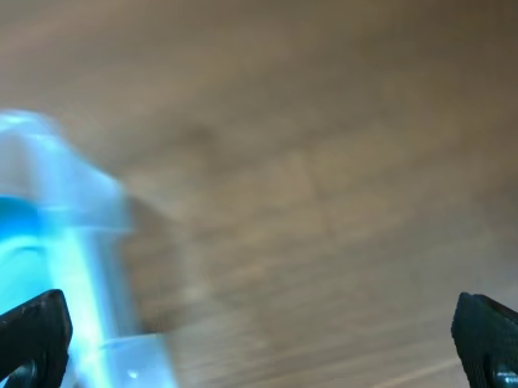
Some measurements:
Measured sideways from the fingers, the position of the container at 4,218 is 25 cm to the left.
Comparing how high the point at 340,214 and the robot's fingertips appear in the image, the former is higher.
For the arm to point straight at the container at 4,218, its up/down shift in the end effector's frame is 13 cm down.
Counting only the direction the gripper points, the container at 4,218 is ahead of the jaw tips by 24 cm.
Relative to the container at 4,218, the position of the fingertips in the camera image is lower.
